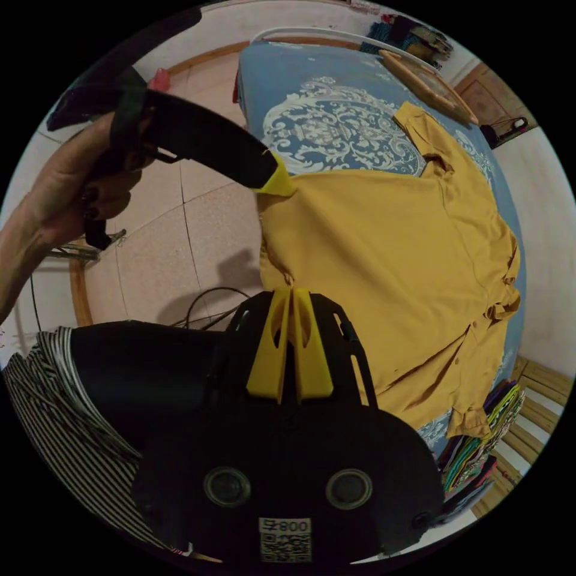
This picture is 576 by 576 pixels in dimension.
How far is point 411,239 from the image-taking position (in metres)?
0.219
